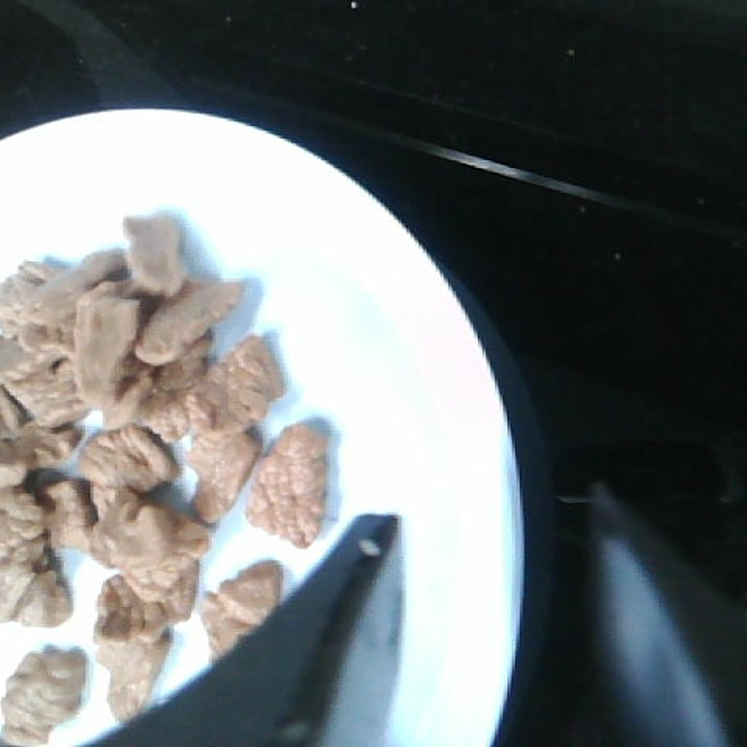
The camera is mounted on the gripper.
Question: To extend this photo's scene beyond the gripper, continuing away from the meat, should I add canvas on the right or left edge? Return JSON.
Answer: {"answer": "right"}

Question: Which side edge of the image, right or left, would the meat reach first if pushed sideways along the shortest route out? Return JSON.
Answer: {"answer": "left"}

